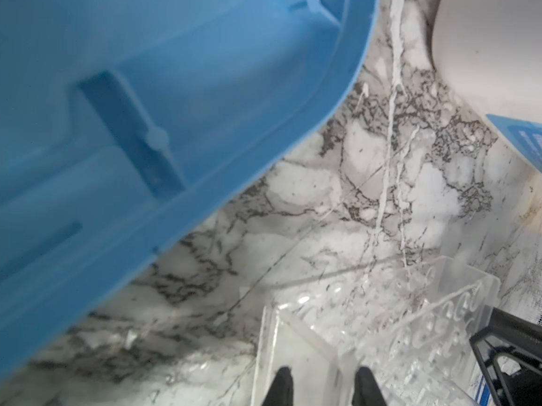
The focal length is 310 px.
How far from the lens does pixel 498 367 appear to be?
0.505ft

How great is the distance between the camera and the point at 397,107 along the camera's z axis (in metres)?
0.122

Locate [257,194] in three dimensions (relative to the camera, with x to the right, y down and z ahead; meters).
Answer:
(-0.003, -0.002, 0.095)

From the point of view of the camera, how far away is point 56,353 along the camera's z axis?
0.249 ft

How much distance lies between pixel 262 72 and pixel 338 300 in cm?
9.4

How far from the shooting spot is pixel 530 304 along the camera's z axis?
1.460ft

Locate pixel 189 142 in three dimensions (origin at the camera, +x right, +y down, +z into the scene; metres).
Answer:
(-0.017, -0.012, 0.072)

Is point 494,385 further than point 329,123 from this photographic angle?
Yes

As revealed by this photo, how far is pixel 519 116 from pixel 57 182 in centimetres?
15.8

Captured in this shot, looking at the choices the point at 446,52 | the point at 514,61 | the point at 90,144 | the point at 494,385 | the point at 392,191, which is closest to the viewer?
the point at 90,144

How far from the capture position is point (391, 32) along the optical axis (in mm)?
108

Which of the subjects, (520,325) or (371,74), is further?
(520,325)

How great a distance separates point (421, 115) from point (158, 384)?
0.446 ft

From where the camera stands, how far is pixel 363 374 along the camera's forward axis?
0.081m

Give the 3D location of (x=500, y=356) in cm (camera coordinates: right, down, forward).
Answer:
(12.4, 7.8, 15.1)

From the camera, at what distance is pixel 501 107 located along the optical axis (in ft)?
0.390

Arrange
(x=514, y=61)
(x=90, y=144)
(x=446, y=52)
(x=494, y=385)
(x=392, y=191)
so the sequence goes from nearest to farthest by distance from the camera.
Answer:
(x=90, y=144)
(x=514, y=61)
(x=446, y=52)
(x=392, y=191)
(x=494, y=385)

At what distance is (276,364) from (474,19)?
0.130 metres

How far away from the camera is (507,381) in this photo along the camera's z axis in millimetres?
158

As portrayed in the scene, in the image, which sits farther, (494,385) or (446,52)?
(494,385)

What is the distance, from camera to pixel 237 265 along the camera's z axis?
0.097m

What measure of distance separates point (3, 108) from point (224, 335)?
0.245ft
